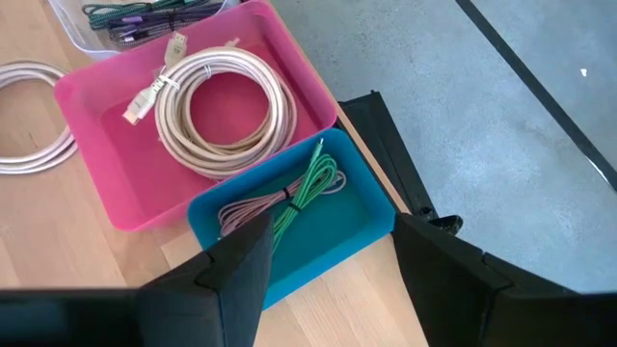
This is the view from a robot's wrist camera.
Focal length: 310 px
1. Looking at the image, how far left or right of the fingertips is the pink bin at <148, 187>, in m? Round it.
Left 0.20m.
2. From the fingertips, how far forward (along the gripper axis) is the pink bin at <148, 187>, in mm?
247mm.
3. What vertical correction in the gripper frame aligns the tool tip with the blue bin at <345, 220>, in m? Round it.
Down 0.13m.
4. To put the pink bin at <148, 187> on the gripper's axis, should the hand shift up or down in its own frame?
Down.
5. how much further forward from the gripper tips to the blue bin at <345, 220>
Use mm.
240mm.
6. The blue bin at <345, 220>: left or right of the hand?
Right.
